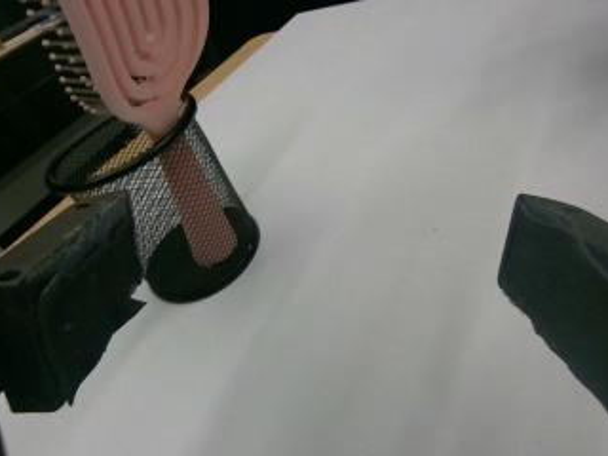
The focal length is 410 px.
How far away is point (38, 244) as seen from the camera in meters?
0.071

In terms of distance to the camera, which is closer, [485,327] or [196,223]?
[485,327]

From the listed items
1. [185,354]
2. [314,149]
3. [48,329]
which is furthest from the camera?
[314,149]

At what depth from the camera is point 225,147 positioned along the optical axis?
386 mm

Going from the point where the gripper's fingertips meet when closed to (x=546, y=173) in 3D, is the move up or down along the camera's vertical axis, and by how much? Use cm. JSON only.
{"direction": "up", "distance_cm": 3.7}

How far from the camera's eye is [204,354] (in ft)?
0.711

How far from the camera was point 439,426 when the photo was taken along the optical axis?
15.5cm

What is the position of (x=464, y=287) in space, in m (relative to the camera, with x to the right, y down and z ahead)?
(0.075, 0.028, 0.196)

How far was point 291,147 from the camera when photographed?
0.344 meters

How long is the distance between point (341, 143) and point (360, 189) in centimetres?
6.3

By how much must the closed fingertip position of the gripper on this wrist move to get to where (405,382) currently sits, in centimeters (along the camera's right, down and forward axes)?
(3.5, 5.8, 5.9)

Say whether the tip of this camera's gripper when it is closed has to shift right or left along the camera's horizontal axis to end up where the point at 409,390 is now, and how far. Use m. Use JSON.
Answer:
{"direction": "right", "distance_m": 0.036}

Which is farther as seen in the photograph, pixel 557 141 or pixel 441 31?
pixel 441 31

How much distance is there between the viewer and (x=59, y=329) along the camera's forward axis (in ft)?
0.221

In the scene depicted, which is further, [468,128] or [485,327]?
[468,128]

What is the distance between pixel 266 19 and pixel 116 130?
120.2 cm

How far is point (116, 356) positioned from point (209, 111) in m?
0.311

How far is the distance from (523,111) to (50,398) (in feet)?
0.994

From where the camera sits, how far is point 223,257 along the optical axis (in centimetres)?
24.8

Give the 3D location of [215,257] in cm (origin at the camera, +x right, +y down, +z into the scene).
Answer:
(-5.3, 1.8, 24.5)

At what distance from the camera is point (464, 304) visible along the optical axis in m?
0.189

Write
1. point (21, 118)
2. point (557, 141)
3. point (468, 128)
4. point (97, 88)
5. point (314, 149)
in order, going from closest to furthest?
point (97, 88), point (557, 141), point (468, 128), point (314, 149), point (21, 118)

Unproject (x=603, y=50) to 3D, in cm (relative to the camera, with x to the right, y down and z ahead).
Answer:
(21.3, -12.7, 29.9)

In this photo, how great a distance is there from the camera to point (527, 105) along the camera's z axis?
0.924ft

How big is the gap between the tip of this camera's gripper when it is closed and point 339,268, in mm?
119

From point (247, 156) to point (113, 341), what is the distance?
0.608 ft

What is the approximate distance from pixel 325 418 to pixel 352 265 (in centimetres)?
8.4
